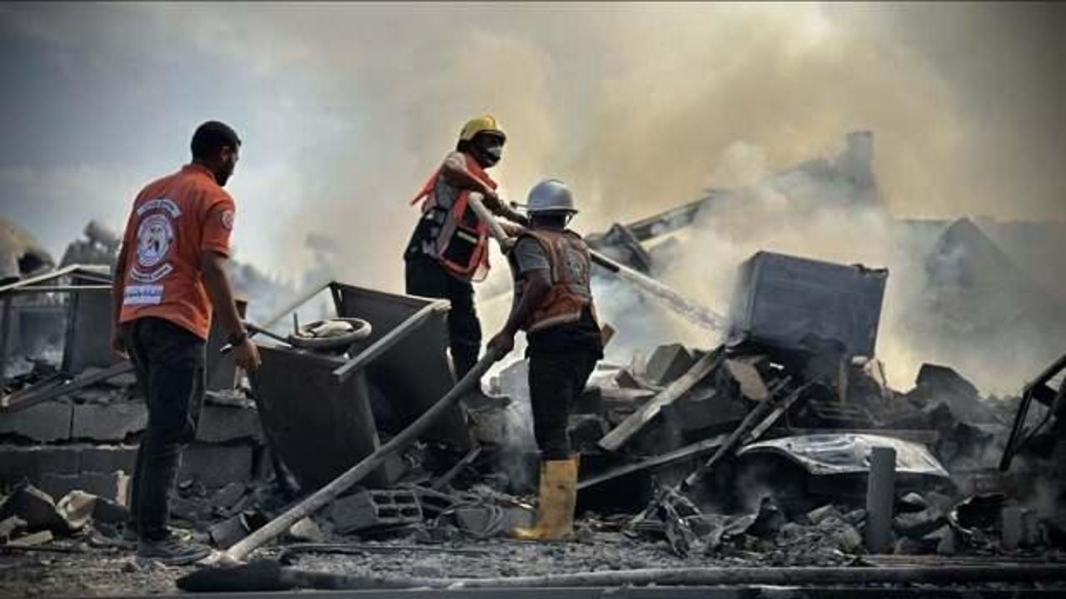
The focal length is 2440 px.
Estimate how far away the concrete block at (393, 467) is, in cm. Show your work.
Edge pixels: (393, 453), (393, 485)
Actual span ≈ 18.1 cm
Span in pixels = 485 - 453 = 32 px
Depth = focal length · actual span / span in pixels = 2440 · 18.1 / 32 = 1380.1 cm
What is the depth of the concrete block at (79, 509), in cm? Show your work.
Edge pixels: (55, 506), (95, 506)
Actual span ≈ 20.8 cm
Span in pixels = 95 - 55 = 40 px
Depth = focal length · actual span / span in pixels = 2440 · 20.8 / 40 = 1268.8 cm
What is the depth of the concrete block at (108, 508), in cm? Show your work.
Edge pixels: (92, 513), (129, 513)
Actual span ≈ 19.7 cm
Span in pixels = 129 - 92 = 37 px
Depth = focal length · actual span / span in pixels = 2440 · 19.7 / 37 = 1299.1 cm
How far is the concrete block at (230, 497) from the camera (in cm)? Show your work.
Edge pixels: (210, 506), (245, 485)
Actual span ≈ 23.8 cm
Span in pixels = √((245 - 210)² + (506 - 485)²) = 41 px
Depth = focal length · actual span / span in pixels = 2440 · 23.8 / 41 = 1416.4 cm
